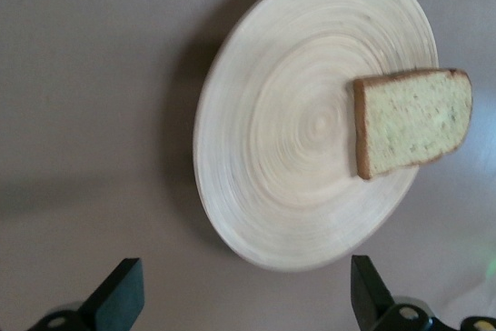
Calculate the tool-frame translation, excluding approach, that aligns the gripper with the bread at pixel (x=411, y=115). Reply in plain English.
166 millimetres right and 59 millimetres up to line up with the bread at pixel (x=411, y=115).
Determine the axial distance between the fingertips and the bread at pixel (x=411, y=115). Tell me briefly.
Estimated 231 millimetres.
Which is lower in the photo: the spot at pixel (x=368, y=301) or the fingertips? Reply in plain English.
In the photo, the spot at pixel (x=368, y=301) appears lower than the fingertips.
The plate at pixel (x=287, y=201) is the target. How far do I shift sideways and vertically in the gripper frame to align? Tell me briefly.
Shift 27 millimetres right and 29 millimetres down.
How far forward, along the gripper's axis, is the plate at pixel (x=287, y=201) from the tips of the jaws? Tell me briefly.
That'd be 199 millimetres.
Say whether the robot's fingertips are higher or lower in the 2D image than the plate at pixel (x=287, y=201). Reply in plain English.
The robot's fingertips are lower in the 2D image.
